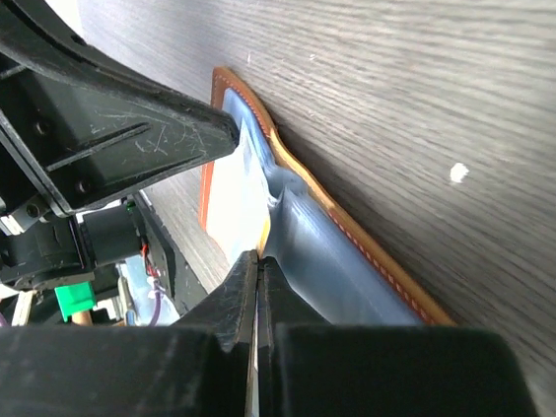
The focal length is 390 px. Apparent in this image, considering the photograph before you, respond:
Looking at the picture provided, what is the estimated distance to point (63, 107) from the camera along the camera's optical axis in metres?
0.157

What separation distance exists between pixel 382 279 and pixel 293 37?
84mm

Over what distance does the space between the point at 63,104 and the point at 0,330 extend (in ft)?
0.484

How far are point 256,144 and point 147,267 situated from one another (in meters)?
0.342

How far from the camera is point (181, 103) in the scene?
0.534 feet

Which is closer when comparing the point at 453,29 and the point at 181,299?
the point at 453,29

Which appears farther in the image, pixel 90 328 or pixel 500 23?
pixel 500 23

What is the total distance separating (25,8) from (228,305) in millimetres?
151

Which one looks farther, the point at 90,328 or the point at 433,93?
the point at 433,93

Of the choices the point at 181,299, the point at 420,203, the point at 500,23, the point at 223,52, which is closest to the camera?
the point at 500,23

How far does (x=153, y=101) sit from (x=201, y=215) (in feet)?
0.356

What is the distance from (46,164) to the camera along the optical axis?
0.158 meters

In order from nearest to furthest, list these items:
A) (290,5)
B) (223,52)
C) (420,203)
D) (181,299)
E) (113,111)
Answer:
(420,203)
(290,5)
(113,111)
(223,52)
(181,299)

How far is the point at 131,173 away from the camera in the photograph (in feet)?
0.569

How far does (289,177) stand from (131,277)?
67.2 cm

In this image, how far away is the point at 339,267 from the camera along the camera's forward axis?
0.120 meters

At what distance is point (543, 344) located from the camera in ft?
0.276

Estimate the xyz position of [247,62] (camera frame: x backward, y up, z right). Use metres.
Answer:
(-0.161, 0.061, -0.013)

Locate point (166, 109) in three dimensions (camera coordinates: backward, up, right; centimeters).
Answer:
(-15.7, 4.0, -4.6)

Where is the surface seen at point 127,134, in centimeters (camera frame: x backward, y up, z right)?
(-16.1, 3.1, -6.4)

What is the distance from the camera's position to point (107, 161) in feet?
0.557

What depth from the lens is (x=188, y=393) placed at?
0.106 feet

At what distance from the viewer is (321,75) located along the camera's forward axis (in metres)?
0.124
